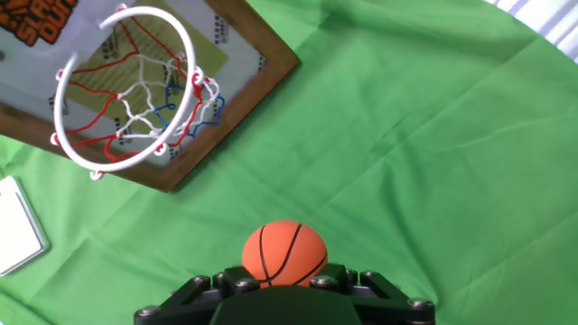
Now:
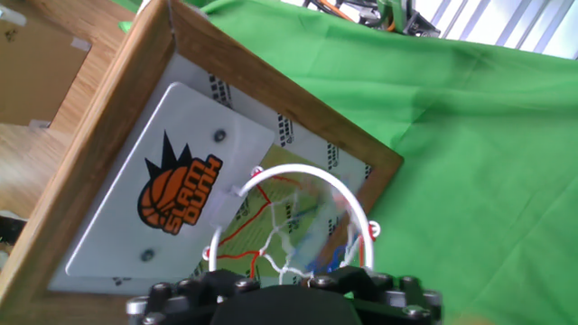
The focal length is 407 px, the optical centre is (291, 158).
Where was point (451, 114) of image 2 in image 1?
[352, 24]
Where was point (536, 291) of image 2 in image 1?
[383, 202]
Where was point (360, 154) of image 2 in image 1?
[251, 38]
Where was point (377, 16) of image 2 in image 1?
out of view
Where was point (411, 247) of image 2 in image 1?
[287, 144]
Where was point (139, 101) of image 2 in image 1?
out of view
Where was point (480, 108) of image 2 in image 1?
[378, 24]
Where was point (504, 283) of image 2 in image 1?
[357, 191]
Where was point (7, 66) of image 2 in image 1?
out of view
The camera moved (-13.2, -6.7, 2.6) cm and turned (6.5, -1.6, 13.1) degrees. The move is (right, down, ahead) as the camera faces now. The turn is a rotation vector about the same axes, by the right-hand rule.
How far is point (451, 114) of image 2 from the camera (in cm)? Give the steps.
In image 1: (352, 24)
Lens distortion: small
Without the rotation = (352, 24) rotated by (-6.5, 1.6, -13.1) degrees = (336, 62)
Disparity in x = 336 - 451 = -115 px
Pixels from centre = 336 - 291 = 45 px
Depth = (focal length * move right - pixels from centre * move ahead) / disparity = (407 * (-13.2) - 45 * 2.6) / (-115) = (-5372.4 - 117) / (-115) = -5489.4 / (-115) = 47.7 cm
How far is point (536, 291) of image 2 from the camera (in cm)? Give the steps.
In image 1: (383, 202)
Lens distortion: small
Without the rotation = (383, 202) rotated by (-6.5, 1.6, -13.1) degrees = (410, 226)
Disparity in x = 410 - 536 = -126 px
Pixels from centre = 410 - 291 = 119 px
Depth = (focal length * move right - pixels from centre * move ahead) / disparity = (407 * (-13.2) - 119 * 2.6) / (-126) = (-5372.4 - 309.4) / (-126) = -5681.8 / (-126) = 45.1 cm
